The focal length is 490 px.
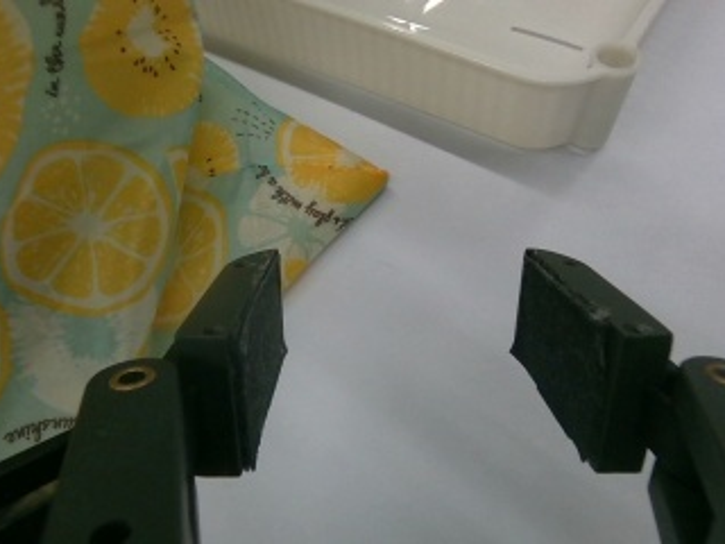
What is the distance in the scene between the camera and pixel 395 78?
20.5cm

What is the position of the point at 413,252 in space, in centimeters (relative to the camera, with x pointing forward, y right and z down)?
(17.9, 1.9, -0.7)

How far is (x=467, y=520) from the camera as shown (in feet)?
0.434

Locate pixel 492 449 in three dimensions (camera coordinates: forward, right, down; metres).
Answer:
(0.141, 0.038, 0.051)

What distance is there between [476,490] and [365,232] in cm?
9.6

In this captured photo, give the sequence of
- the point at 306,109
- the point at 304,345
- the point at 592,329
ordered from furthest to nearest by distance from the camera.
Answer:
the point at 306,109 > the point at 304,345 > the point at 592,329

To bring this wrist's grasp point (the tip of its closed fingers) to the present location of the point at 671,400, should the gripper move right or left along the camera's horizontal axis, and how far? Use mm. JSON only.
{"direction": "right", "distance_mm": 33}

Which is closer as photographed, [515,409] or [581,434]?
[581,434]

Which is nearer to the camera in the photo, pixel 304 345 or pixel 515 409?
pixel 515 409

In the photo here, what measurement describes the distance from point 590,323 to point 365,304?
101 mm

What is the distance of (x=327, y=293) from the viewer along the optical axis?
0.175m

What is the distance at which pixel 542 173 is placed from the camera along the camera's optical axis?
19.0 cm

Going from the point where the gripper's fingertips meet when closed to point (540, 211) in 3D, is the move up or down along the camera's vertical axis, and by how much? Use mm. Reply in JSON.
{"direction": "up", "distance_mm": 29}

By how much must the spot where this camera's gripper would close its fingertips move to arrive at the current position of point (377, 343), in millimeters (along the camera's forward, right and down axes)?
(51, -6, 17)

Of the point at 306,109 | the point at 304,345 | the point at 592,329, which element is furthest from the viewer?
the point at 306,109

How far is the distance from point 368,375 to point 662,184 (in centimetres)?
13.0

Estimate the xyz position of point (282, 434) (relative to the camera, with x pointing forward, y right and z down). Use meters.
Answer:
(0.152, -0.025, 0.050)

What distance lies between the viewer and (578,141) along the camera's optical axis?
188 mm

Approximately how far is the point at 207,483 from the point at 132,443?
3.97 inches

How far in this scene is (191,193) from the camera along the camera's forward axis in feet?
0.616

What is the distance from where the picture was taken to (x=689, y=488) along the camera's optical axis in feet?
0.211

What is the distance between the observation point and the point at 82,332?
0.510ft

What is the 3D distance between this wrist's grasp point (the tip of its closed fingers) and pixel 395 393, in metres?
0.052

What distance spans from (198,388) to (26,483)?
0.024 meters

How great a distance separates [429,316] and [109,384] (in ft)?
0.368

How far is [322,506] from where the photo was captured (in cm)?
13.9

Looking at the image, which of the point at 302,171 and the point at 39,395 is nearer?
the point at 39,395
